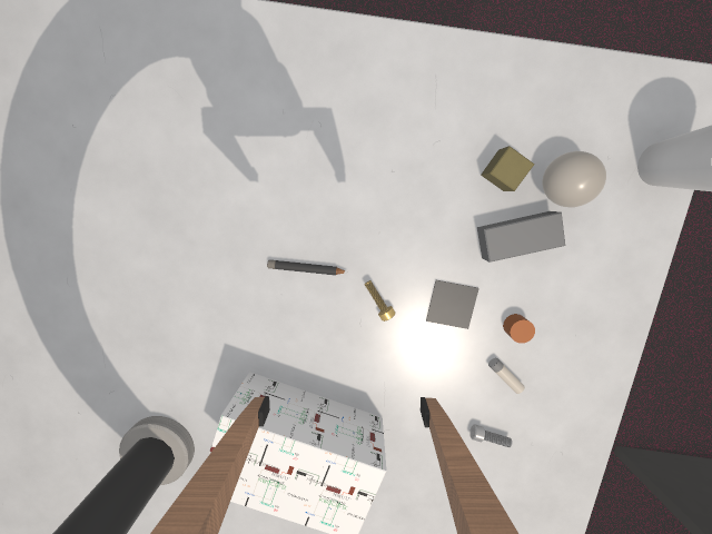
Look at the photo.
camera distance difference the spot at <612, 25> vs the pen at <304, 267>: 78 cm.
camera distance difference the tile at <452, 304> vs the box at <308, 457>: 6 cm.
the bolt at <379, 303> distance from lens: 42 cm.
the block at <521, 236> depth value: 38 cm.
